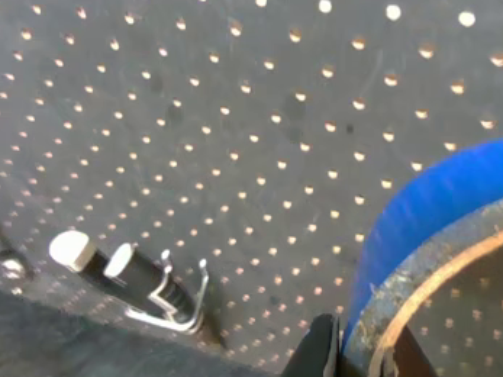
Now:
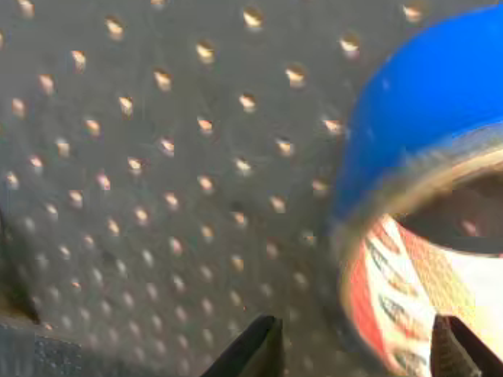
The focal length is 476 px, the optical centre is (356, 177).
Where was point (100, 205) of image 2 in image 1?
[271, 265]
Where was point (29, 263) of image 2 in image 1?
[223, 307]
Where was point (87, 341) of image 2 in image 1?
[257, 362]
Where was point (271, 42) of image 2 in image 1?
[371, 166]
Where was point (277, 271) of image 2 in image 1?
hidden
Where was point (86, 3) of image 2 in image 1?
[266, 153]
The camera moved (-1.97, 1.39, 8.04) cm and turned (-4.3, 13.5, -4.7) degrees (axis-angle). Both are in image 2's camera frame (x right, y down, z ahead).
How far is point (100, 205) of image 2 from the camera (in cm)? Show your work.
Same point in image 1: (271, 265)
Lens distortion: small
Without the rotation = (271, 265) rotated by (4.3, -13.5, 4.7) degrees = (143, 221)
Disparity in x = 143 − 100 = 43 px
Pixels from centre = 143 − 356 = -213 px
Depth = (focal length × move right − pixels from centre × move ahead) / disparity = (476 × (-1.97) − (-213) × 8.04) / 43 = (-937.72 − (-1712.52)) / 43 = 774.8 / 43 = 18.0 cm
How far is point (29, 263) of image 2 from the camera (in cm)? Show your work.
Same point in image 1: (223, 307)
Lens distortion: small
Without the rotation = (223, 307) rotated by (4.3, -13.5, 4.7) degrees = (85, 263)
Disparity in x = 85 − 29 = 56 px
Pixels from centre = 85 − 356 = -271 px
Depth = (focal length × move right − pixels from centre × move ahead) / disparity = (476 × (-1.97) − (-271) × 8.04) / 56 = (-937.72 − (-2178.84)) / 56 = 1241.12 / 56 = 22.2 cm
